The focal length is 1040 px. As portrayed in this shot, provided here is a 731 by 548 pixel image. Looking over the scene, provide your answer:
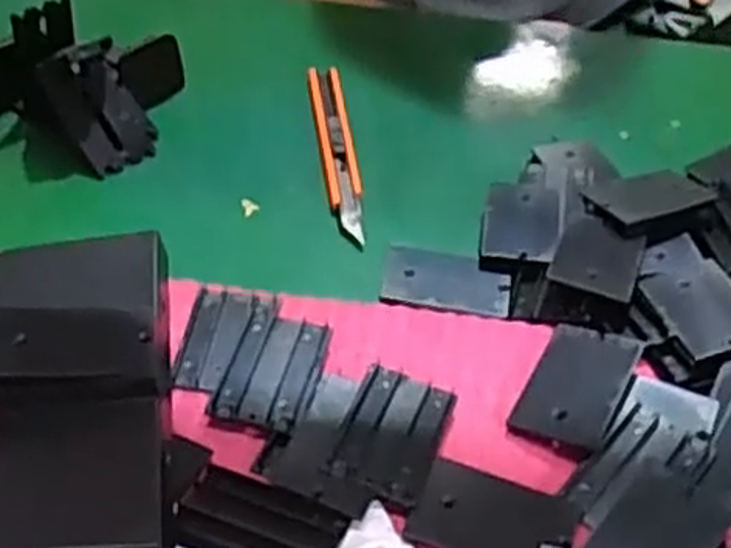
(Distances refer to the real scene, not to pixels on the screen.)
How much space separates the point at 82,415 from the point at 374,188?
0.197 m

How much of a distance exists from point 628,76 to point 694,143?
0.216ft

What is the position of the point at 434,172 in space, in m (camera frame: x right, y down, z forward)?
(0.034, -0.050, 0.515)

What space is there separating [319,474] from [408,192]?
0.181 metres

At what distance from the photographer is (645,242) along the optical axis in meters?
0.460

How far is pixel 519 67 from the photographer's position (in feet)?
1.960

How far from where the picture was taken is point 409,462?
367 millimetres

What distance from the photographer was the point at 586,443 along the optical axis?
0.381 metres

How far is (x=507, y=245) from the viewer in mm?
459

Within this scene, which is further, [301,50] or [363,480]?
[301,50]

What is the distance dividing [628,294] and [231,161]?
8.04 inches

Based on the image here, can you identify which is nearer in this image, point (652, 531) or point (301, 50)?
point (652, 531)

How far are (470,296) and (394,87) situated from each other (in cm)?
17.0

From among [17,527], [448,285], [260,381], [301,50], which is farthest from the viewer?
[301,50]

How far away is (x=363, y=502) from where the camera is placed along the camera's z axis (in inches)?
14.03

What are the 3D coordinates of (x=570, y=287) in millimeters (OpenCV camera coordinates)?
(85, 5, 428)

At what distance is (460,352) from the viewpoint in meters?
0.423

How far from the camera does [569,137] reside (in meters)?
0.551

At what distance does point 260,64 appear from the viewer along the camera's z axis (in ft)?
1.893

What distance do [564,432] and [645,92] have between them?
0.894 feet

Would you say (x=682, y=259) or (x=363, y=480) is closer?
(x=363, y=480)

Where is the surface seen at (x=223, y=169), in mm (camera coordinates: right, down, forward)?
(-70, -51, 508)

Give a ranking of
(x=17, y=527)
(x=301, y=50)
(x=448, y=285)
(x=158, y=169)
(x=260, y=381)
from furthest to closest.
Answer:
(x=301, y=50)
(x=158, y=169)
(x=448, y=285)
(x=260, y=381)
(x=17, y=527)
